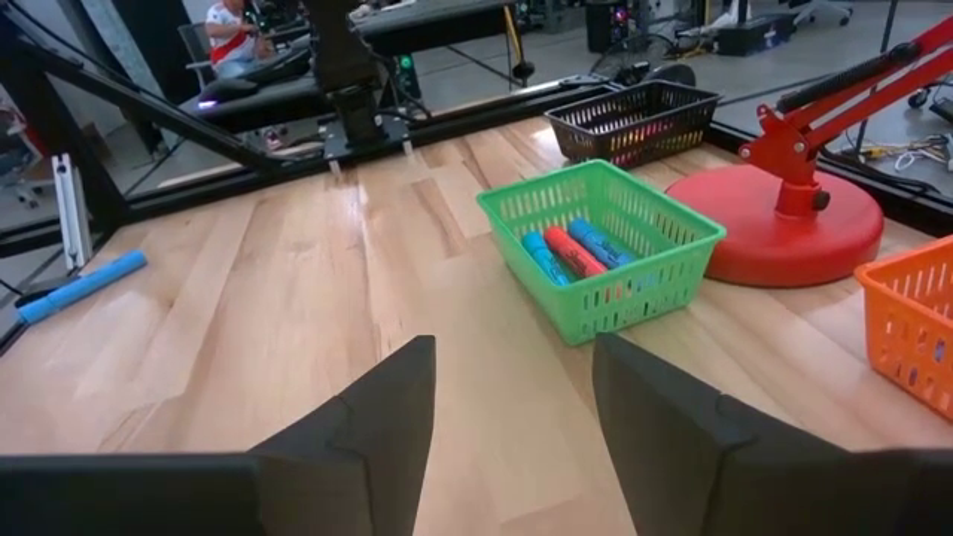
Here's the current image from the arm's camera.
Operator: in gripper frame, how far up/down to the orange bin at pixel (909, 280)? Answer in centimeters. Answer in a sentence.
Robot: The up/down move of the end effector in its own frame that lines it up with the orange bin at pixel (909, 280) is 3.3 cm down.
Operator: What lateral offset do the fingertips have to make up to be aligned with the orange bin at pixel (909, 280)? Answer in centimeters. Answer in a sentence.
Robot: I need to move sideways to line up with the orange bin at pixel (909, 280), and the move is 21.1 cm to the right.
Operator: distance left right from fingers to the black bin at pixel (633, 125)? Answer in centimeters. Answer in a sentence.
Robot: Lining my fingers up with the black bin at pixel (633, 125) takes a sideways move of 15.0 cm to the right.
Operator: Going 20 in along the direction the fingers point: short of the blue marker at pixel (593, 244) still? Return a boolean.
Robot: False
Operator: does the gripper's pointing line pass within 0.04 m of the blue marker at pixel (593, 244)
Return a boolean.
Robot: False
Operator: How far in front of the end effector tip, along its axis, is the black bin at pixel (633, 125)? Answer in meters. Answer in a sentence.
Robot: To be level with the black bin at pixel (633, 125), the gripper must still advance 0.405 m.
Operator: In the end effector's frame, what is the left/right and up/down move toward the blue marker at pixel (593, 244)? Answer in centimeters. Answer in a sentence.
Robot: The sideways and vertical offset from the gripper's axis to the blue marker at pixel (593, 244) is 8.1 cm to the right and 5.4 cm down.
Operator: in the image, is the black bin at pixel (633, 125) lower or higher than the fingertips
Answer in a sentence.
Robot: In the image, the black bin at pixel (633, 125) appears higher than the fingertips.
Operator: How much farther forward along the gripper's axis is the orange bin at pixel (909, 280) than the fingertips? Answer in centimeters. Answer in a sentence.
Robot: Depth-wise, along the approach, the orange bin at pixel (909, 280) lies in front of the fingers by 12.9 cm.
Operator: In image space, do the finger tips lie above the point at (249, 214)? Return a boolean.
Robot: False.
